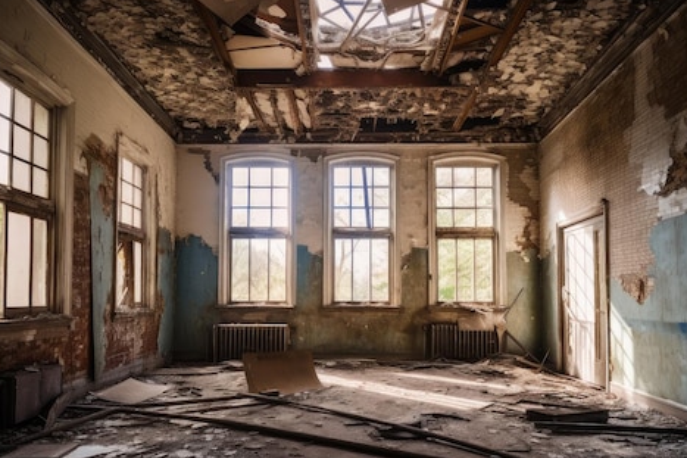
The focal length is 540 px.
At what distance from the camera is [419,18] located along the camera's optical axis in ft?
17.5

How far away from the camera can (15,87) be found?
4.53 metres

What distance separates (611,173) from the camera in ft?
19.1

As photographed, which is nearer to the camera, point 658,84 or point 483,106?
point 658,84

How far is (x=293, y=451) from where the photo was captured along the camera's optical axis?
11.3 ft

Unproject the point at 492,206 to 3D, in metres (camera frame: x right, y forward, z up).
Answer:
(2.38, 8.61, 0.35)

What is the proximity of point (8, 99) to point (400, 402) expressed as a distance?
4300 mm

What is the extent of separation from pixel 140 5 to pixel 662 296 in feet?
17.5

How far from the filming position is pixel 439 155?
8.57 metres

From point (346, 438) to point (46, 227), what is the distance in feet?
10.9

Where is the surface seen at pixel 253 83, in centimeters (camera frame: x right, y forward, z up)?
(-104, 628, 168)

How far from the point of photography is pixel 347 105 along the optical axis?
25.0 ft

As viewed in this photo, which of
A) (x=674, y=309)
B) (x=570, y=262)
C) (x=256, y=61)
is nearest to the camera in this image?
(x=674, y=309)

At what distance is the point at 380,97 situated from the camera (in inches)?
291

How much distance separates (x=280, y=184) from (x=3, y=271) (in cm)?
486

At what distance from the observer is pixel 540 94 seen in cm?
715

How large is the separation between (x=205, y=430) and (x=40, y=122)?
10.3 feet

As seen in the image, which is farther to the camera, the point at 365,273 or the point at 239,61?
the point at 365,273

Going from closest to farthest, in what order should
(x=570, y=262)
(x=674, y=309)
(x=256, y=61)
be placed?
(x=674, y=309) → (x=256, y=61) → (x=570, y=262)

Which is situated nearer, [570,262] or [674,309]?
[674,309]

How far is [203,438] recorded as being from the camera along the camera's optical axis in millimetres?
3751

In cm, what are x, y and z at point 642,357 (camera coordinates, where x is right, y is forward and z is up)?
(283, 502, -121)

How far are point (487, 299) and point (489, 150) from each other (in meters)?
2.36
